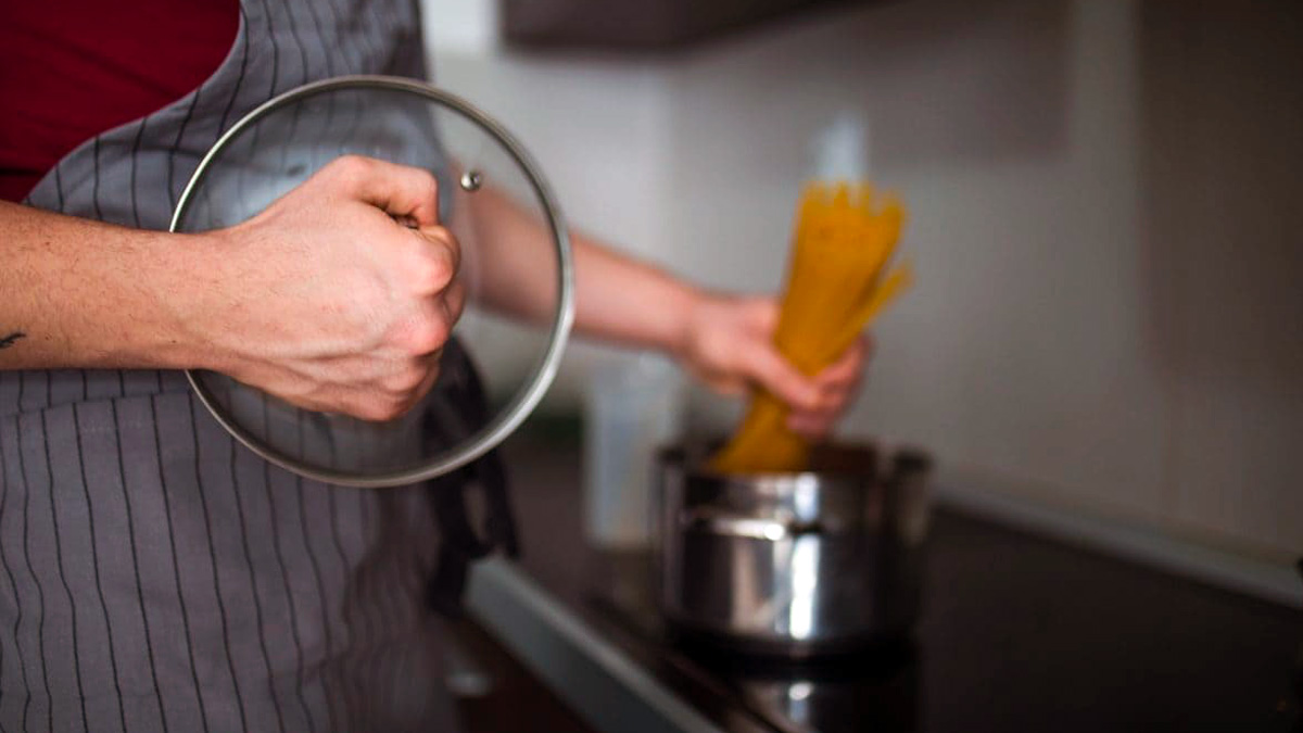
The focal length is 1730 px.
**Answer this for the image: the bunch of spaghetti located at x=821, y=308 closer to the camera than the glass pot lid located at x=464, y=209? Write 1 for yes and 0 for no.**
0

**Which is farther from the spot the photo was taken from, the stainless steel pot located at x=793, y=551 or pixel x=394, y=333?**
The more distant is the stainless steel pot located at x=793, y=551.

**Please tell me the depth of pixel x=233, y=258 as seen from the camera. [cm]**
Around 80.5 centimeters.

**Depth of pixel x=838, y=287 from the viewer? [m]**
It's about 1.138 meters away.

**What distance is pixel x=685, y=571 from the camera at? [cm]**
Looks like 114.7 centimeters.

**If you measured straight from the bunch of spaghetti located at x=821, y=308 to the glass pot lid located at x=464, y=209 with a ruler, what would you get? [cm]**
They're about 30.1 centimeters apart.

